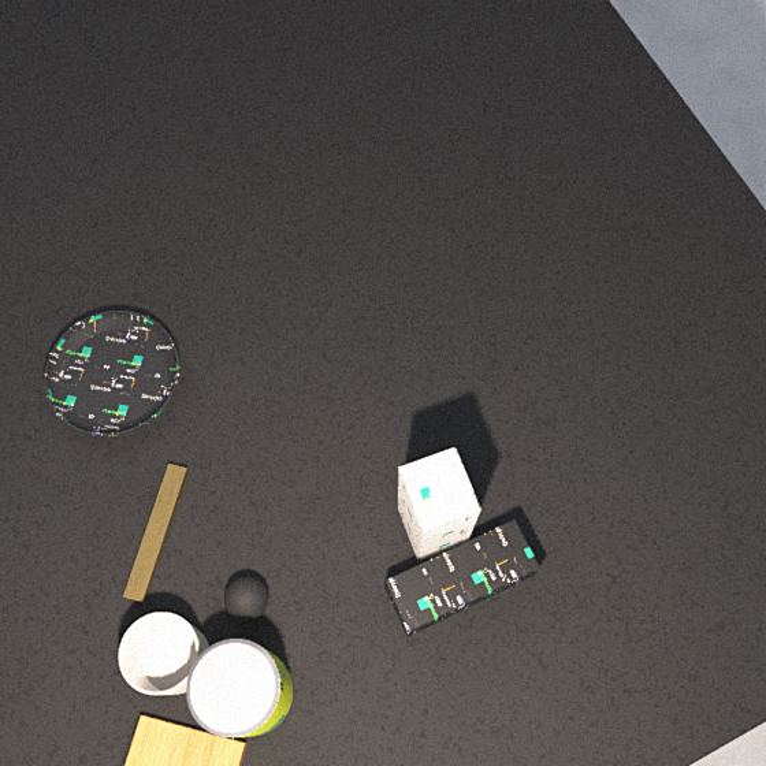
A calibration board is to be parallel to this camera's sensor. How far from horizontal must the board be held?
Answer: Around 20°.
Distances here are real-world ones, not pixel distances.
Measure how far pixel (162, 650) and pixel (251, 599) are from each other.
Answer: Around 3.8 inches.
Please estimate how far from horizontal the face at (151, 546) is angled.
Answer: Around 1°.
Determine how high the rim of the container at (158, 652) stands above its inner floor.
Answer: Around 2.5 inches.
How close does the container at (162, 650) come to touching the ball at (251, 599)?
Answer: Around 1.2 inches.
